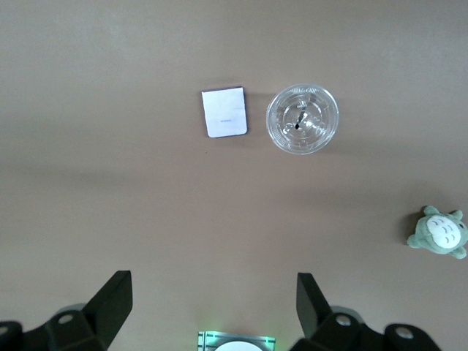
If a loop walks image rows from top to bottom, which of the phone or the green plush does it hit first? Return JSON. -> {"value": "the phone"}
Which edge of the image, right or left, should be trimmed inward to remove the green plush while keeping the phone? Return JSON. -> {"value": "right"}
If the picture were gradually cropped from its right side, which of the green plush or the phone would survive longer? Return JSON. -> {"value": "the phone"}
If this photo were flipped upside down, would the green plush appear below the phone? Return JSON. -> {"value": "no"}
